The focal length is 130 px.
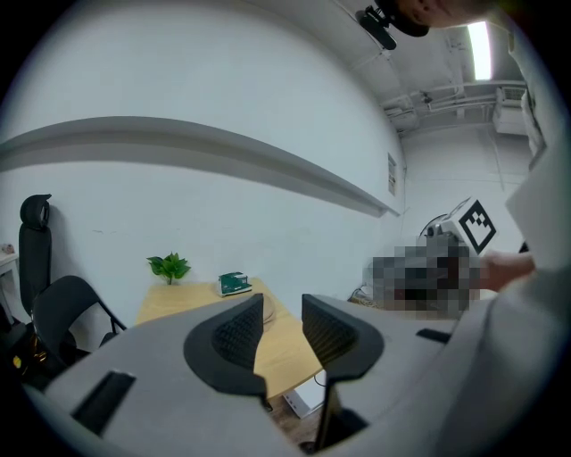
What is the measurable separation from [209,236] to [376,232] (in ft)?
6.862

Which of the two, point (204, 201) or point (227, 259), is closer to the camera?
point (204, 201)

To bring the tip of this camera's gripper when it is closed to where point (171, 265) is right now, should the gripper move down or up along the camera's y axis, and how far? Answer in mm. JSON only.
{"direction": "down", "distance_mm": 126}

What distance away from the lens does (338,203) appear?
1.212 m

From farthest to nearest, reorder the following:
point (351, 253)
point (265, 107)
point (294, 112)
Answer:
point (351, 253)
point (294, 112)
point (265, 107)

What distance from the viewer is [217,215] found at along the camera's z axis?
2.223ft

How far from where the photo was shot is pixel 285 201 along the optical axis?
0.895m

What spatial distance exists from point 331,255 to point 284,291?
0.564m

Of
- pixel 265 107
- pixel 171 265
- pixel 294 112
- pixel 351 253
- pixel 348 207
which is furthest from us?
pixel 351 253

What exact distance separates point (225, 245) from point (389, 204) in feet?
6.801

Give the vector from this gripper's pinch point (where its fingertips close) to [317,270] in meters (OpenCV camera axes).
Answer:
(0.274, 0.314, 1.035)

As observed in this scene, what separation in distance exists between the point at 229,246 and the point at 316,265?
2.433 ft

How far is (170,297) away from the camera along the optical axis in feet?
1.540

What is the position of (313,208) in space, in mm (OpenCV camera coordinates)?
(224, -160, 1043)

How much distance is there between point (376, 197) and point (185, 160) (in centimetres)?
172.3

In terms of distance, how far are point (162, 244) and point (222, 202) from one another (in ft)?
1.257

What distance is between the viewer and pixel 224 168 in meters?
0.665

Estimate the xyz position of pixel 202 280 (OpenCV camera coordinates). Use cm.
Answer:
(-46.2, 29.3, 66.0)

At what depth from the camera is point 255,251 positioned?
82.0 centimetres

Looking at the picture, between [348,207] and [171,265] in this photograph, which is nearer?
[171,265]

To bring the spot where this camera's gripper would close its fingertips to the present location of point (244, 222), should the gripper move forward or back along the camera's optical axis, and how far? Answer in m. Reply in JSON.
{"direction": "forward", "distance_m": 0.653}

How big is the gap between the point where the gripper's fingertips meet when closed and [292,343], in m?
0.439

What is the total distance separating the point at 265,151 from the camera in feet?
2.287

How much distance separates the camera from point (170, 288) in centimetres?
52.7

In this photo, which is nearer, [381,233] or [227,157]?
[227,157]

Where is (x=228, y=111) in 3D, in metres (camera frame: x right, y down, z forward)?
(-0.263, -0.550, 0.483)

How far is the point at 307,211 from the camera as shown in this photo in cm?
101.3
